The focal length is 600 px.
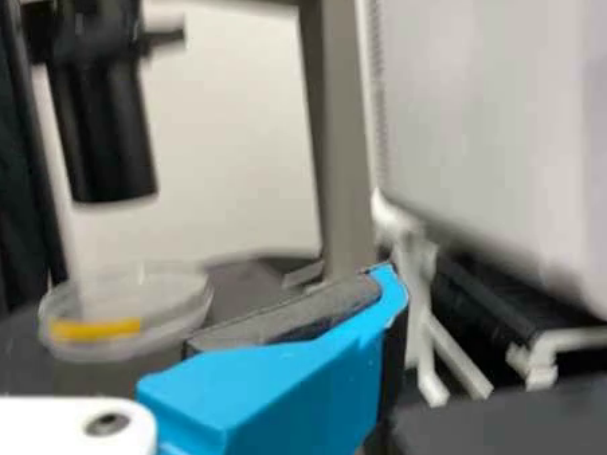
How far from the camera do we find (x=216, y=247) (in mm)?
979

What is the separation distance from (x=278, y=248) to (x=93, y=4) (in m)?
0.73

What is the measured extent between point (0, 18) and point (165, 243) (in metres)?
0.39

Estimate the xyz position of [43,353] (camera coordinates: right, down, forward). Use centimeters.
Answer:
(-13.5, 6.5, 31.8)

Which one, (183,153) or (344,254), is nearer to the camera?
(344,254)

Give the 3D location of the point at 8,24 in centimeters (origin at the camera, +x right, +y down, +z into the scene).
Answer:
(-40.0, -27.5, 81.7)

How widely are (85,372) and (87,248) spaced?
0.70 meters

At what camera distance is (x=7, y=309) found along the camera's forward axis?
0.88 metres

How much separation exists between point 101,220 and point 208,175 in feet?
0.59

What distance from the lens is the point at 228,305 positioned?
1.184 ft

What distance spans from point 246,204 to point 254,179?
4.3 centimetres

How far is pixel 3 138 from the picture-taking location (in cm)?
84.3

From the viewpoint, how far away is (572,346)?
14.33 inches

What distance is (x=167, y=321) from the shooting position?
31.5 cm

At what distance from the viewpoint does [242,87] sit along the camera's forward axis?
3.035 ft

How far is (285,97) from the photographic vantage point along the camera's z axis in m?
0.94

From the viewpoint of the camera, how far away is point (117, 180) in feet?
0.96

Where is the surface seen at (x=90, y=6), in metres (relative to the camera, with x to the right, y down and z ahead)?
(-0.096, -0.100, 0.270)

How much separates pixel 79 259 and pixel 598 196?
0.81 metres

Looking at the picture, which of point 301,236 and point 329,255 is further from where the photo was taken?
point 301,236

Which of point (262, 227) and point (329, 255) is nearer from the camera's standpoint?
point (329, 255)
